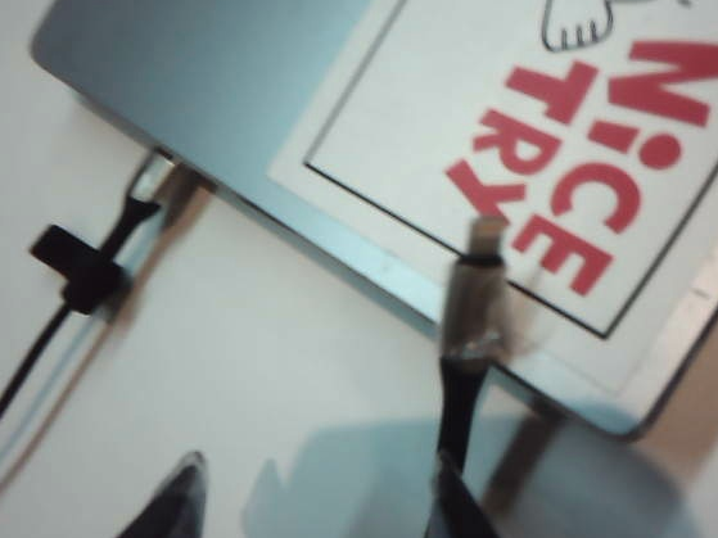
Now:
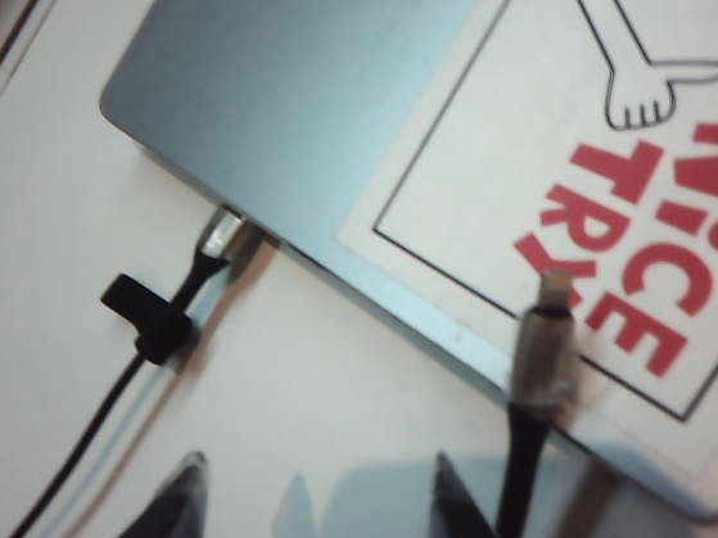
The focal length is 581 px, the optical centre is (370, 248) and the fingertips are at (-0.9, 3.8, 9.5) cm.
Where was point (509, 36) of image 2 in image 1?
out of view
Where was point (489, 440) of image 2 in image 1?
[427, 388]
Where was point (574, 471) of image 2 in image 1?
[511, 409]
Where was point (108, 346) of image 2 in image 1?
[37, 297]
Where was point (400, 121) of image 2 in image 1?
[334, 51]
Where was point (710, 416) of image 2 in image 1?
[633, 333]
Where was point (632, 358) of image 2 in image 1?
[557, 279]
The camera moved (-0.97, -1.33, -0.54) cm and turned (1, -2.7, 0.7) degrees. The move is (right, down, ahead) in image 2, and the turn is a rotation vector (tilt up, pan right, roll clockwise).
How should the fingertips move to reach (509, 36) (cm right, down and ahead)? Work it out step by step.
Same point in image 1: out of view, so can't triangulate
Depth by eye ≈ 13.9 cm
Right of the camera = (x − centre x) × depth ÷ focal length = (509 − 370) × 13.9 ÷ 581 = 3.3 cm
Down from the camera = (y − centre y) × depth ÷ focal length = (36 − 248) × 13.9 ÷ 581 = -5.1 cm
Offset = (right, down, depth) − fingertips = (3.3, -5.1, 13.9) − (-0.9, 3.8, 9.5) = (4.2, -8.9, 4.4) cm
Is that point where the fingertips would close? no
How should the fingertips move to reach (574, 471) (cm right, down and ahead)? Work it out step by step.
Same point in image 1: (511, 409)
Lens distortion: small
With the camera's turn undone = (511, 409) rotated by (-1, 2.7, -0.7) degrees = (543, 420)
Disparity in y = 420 − 471 = -51 px
Pixels from centre = 420 − 248 = 172 px
Depth = (focal length × move down − pixels from centre × move ahead) ÷ disparity = (581 × (-1.33) − 172 × (-0.54)) ÷ (-51) = (-772.73 − (-92.88)) ÷ (-51) = -679.85 ÷ (-51) = 13.3 cm
Right of the camera = (x − centre x) × depth ÷ focal length = (574 − 370) × 13.3 ÷ 581 = 4.7 cm
Down from the camera = (y − centre y) × depth ÷ focal length = (471 − 248) × 13.3 ÷ 581 = 5.1 cm
Offset = (right, down, depth) − fingertips = (4.7, 5.1, 13.3) − (-0.9, 3.8, 9.5) = (5.6, 1.3, 3.8) cm
Is that point where the fingertips would close? no
